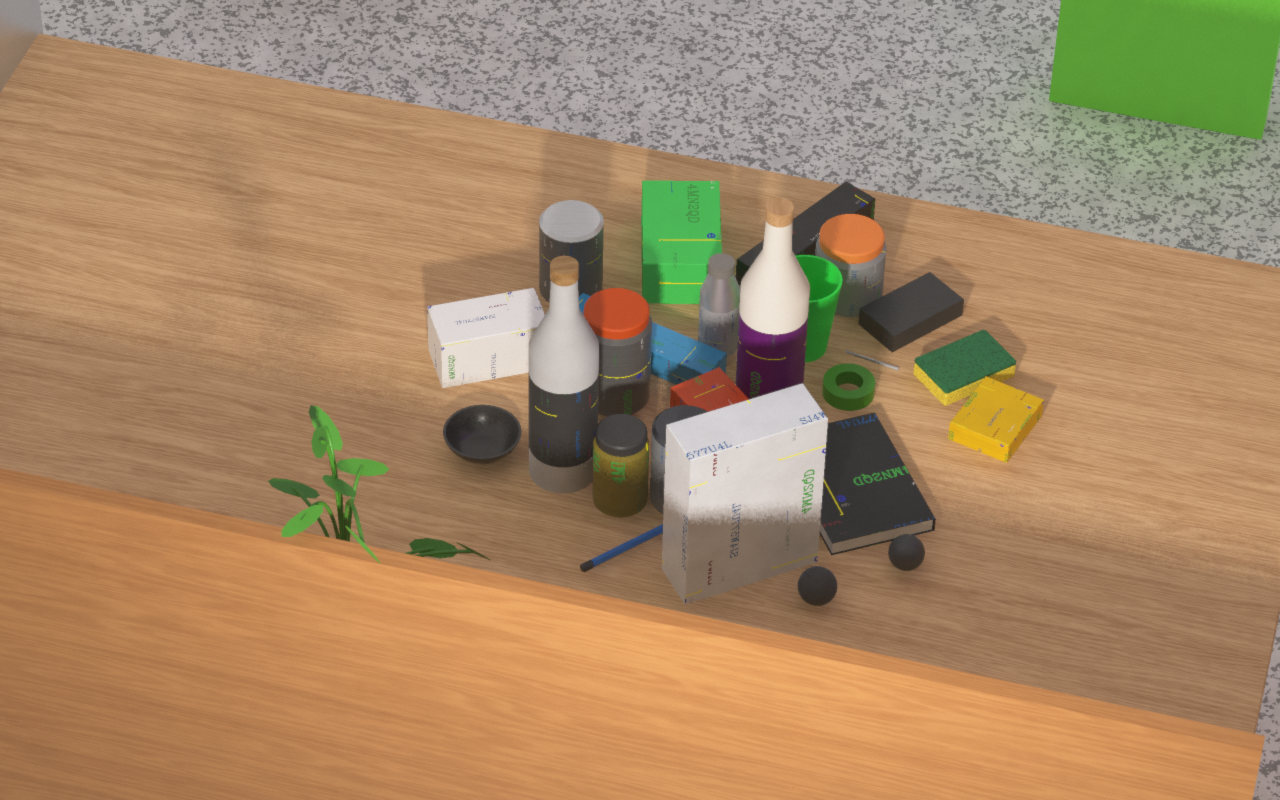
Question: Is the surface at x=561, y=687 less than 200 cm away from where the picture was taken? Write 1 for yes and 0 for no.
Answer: 0

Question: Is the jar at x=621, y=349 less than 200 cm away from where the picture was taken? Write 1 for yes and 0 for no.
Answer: 0

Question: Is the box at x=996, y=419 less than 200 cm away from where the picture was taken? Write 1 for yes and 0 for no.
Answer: 0

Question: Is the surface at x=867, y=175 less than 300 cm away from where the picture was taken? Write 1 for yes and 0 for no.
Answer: 0

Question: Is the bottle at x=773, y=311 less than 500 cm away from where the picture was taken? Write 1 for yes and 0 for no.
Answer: 1

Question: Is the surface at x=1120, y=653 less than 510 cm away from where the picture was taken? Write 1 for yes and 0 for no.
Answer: 1

